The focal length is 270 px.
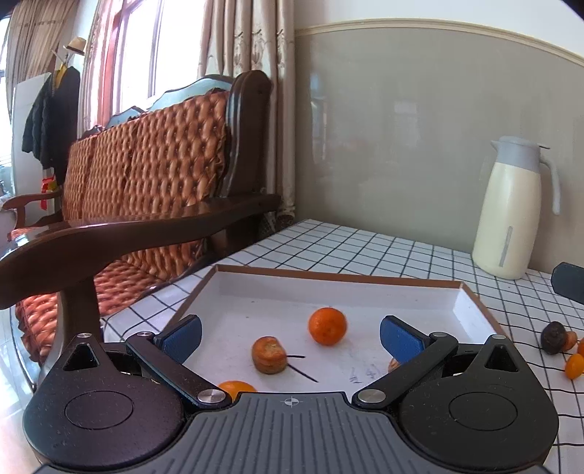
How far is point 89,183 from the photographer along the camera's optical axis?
1.039 m

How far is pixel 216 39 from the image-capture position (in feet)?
2.036

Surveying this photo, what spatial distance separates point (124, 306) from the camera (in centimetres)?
53.9

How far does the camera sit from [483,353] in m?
0.071

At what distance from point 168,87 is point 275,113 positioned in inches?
32.12

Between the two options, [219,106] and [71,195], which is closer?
[219,106]

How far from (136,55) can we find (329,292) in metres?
1.797

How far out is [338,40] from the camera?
1.816 feet

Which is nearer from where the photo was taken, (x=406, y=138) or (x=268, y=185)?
(x=406, y=138)

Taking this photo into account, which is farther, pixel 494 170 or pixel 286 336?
pixel 494 170

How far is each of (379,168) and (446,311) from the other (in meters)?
0.419

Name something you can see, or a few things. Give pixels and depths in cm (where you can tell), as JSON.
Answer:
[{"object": "checked desk", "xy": [365, 248], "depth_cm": 54.2}, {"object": "dark fruit", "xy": [553, 337]}]

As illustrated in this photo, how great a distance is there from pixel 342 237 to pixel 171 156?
518mm

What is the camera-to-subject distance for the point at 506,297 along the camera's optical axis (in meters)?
0.355

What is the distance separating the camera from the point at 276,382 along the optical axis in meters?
0.226

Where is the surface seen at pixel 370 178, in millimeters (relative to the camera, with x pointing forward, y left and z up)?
(643, -196, 186)

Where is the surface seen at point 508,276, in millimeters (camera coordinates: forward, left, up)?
(404, -420, -45)

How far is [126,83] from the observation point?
1258mm
